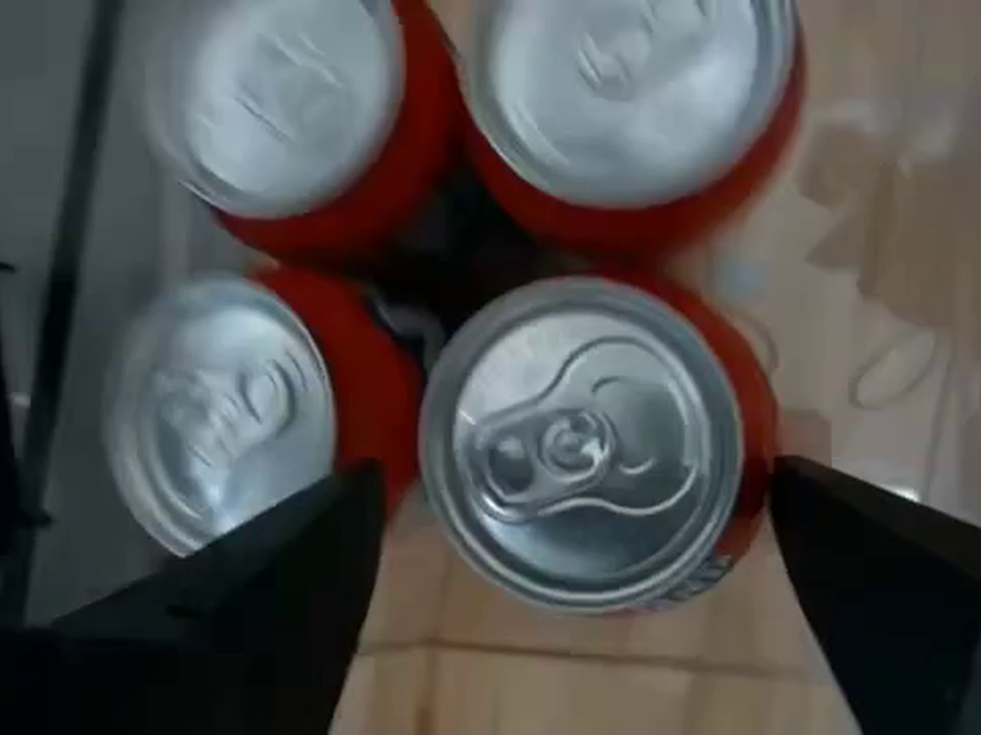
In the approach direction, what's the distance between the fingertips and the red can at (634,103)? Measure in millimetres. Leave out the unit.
9
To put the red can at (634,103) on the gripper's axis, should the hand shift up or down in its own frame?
up
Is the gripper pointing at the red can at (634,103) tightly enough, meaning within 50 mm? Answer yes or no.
No
